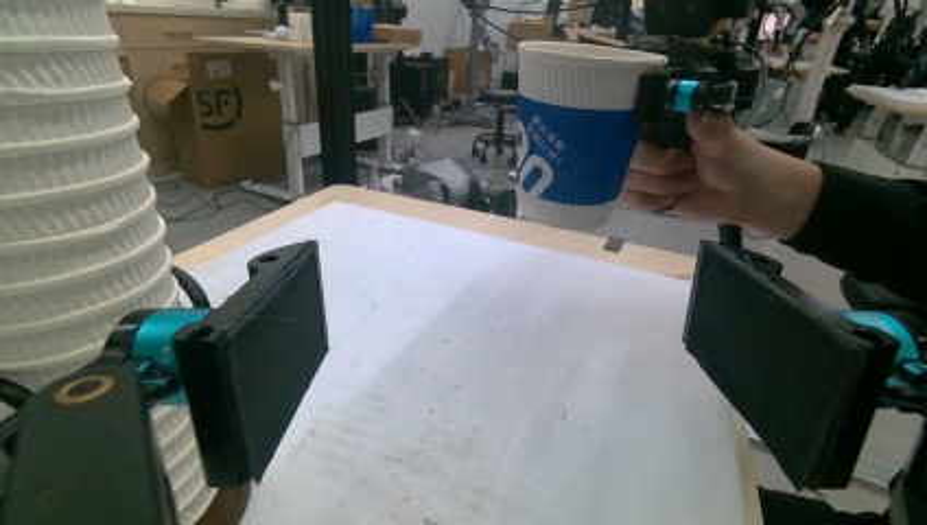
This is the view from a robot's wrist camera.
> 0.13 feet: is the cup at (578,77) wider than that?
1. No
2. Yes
2.
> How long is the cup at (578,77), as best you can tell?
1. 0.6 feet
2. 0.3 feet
2.
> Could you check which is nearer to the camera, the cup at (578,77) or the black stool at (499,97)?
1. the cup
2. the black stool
1.
